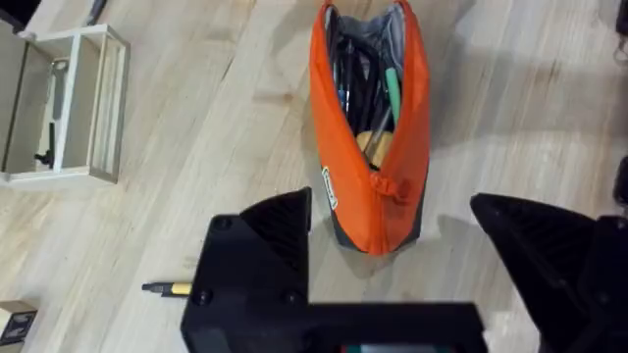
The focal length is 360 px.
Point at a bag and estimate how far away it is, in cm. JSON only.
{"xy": [376, 196], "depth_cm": 26.3}
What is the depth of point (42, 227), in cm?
41.1
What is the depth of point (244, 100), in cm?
40.8
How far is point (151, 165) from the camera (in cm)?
40.8
